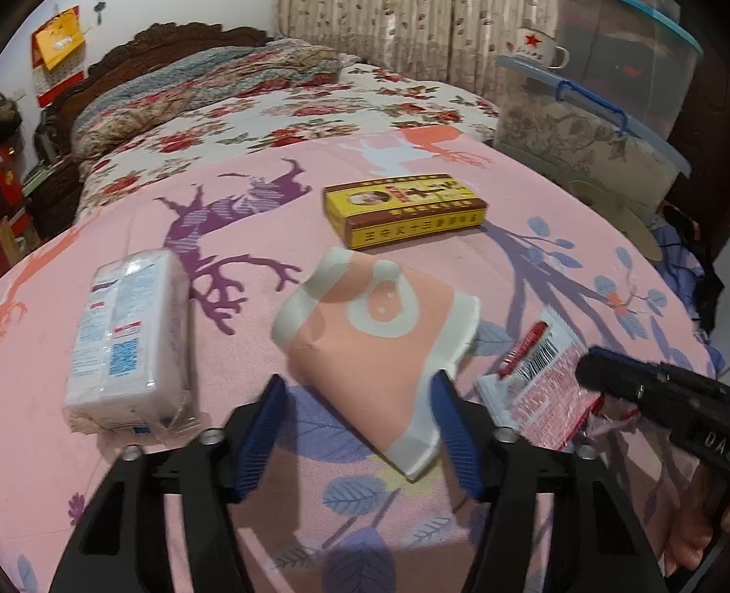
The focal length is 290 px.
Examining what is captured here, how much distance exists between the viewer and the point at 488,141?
0.705 meters

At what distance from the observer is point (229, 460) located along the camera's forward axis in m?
0.065

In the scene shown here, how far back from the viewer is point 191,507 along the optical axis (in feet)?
0.144

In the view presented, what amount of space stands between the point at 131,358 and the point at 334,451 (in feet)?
0.320

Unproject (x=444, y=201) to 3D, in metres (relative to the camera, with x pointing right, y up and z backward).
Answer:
(0.062, 0.074, -0.213)

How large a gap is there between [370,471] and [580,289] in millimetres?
216

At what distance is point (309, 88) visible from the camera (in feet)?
3.469

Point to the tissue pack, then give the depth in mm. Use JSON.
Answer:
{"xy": [129, 342], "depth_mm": 98}

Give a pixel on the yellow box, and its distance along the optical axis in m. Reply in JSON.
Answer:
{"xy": [406, 208], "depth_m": 0.200}

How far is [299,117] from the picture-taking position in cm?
69.5

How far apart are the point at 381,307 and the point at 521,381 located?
7.9cm

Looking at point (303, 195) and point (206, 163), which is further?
point (206, 163)

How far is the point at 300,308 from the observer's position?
11.5 cm

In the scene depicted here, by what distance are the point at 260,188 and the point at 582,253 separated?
13.11 inches

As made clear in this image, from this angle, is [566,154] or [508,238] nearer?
[508,238]

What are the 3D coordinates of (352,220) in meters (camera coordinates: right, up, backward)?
(-0.008, 0.049, -0.185)

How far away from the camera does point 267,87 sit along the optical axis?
104.1cm

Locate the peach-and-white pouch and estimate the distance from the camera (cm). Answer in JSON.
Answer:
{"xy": [372, 342], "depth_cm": 12.1}

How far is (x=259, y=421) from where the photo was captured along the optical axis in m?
0.083

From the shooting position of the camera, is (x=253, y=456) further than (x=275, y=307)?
No
